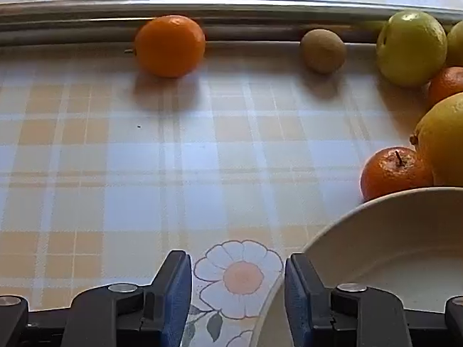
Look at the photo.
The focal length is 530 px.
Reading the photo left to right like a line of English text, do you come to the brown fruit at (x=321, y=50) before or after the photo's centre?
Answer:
After
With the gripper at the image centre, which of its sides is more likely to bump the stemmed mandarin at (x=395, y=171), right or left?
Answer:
Right
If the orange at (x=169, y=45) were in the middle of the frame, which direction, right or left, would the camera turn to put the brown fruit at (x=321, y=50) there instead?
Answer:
Right
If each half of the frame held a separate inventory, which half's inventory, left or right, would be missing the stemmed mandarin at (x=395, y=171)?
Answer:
Left
